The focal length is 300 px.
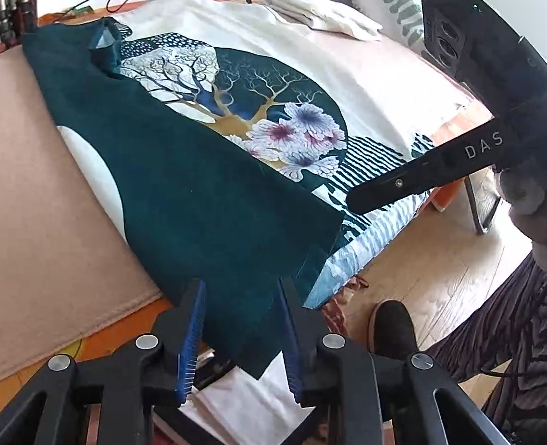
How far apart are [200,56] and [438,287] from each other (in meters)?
0.749

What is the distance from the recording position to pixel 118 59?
272mm

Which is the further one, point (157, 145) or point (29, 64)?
point (29, 64)

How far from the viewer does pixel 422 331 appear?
60.3 centimetres

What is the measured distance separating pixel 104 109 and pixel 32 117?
8.7 centimetres

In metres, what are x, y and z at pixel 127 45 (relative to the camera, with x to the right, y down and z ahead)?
(-0.190, -0.236, 0.308)

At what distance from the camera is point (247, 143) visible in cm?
23.8

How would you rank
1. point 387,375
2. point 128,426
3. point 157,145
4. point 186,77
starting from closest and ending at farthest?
point 128,426 → point 387,375 → point 157,145 → point 186,77

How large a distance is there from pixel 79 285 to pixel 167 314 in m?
0.094

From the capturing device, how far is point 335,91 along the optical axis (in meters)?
0.327

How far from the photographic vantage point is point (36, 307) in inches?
5.04

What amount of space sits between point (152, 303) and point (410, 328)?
1.758 feet

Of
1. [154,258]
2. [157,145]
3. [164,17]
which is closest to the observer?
[154,258]

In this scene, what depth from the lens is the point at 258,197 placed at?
0.653ft

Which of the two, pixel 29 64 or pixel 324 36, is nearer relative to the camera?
pixel 29 64

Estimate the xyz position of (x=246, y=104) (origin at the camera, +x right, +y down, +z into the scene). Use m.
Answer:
(-0.024, -0.115, 0.271)

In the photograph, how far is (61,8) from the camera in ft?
1.155

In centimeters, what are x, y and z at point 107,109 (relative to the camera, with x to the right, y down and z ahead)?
(-14.6, -10.0, 22.0)

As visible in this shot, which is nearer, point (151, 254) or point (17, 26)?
point (151, 254)

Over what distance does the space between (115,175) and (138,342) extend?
147mm

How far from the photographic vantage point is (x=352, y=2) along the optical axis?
753mm

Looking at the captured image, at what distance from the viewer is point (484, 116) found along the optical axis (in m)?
0.534

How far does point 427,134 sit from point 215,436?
0.532 metres
